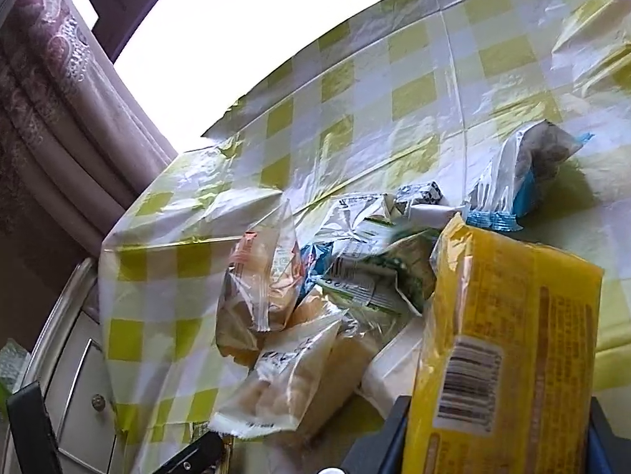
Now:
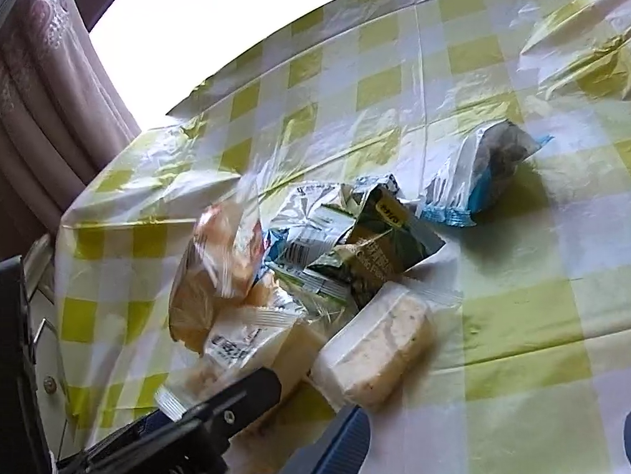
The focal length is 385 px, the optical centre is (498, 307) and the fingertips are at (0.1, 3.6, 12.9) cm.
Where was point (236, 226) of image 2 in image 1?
[273, 249]
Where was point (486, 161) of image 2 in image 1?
[527, 163]
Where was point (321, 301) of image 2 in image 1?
[371, 313]
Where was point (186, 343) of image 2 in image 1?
[235, 359]
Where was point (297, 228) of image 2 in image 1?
[342, 241]
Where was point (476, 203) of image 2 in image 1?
[520, 207]
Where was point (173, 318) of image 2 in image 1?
[220, 336]
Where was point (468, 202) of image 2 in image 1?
[513, 206]
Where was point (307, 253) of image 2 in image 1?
[354, 267]
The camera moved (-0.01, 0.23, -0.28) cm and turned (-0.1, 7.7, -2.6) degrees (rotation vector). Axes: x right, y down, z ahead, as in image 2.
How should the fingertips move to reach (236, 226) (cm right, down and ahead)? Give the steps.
Match in image 1: (273, 249)
Lens distortion: too large to triangulate
Estimated depth ≈ 19.2 cm
Right of the camera ≈ -16.0 cm
Down from the camera ≈ -4.9 cm
From the fingertips = (right, down, depth) − fingertips = (-16.0, -4.9, 19.2) − (0.1, 3.6, 12.9) = (-16.1, -8.5, 6.3) cm
If I closed now, would that point be between the fingertips? no
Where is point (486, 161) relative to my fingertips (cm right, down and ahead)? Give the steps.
Match in image 1: (527, 163)
Lens distortion: small
With the camera's turn undone = (527, 163) rotated by (0.1, -7.7, 2.6) degrees = (482, 163)
Disparity in x = 482 − 486 = -4 px, too small to triangulate
Estimated depth ≈ 20.6 cm
Right of the camera ≈ -0.7 cm
Down from the camera ≈ -8.2 cm
From the fingertips = (right, down, depth) − fingertips = (-0.7, -8.2, 20.6) − (0.1, 3.6, 12.9) = (-0.8, -11.8, 7.7) cm
If I closed now, would that point be between the fingertips? no
